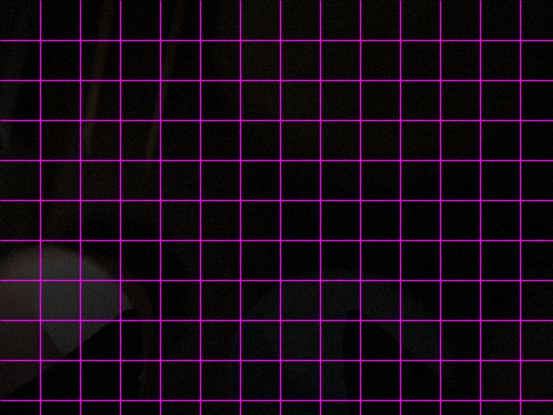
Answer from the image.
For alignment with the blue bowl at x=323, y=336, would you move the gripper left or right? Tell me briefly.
Should be right.
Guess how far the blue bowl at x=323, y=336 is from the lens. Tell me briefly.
Roughly 247 mm.
